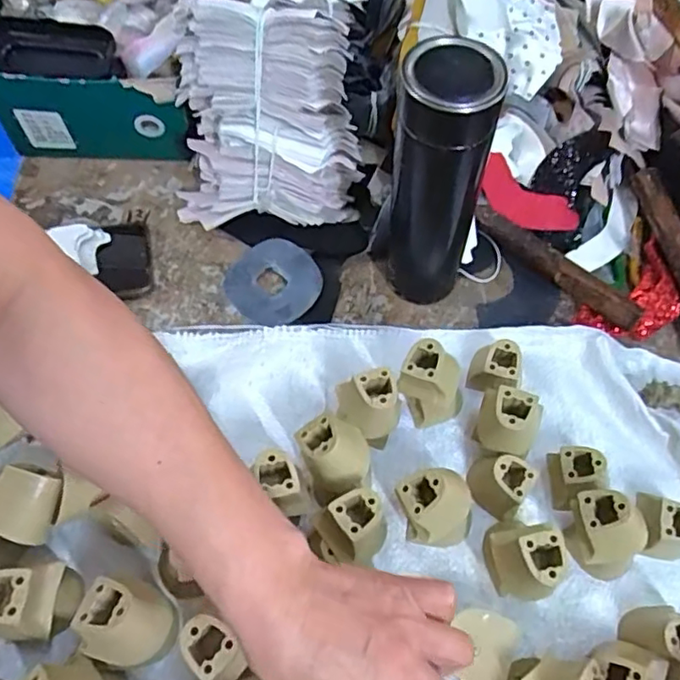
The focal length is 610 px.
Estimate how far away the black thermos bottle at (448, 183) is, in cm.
45.1
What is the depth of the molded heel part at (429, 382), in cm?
46.2
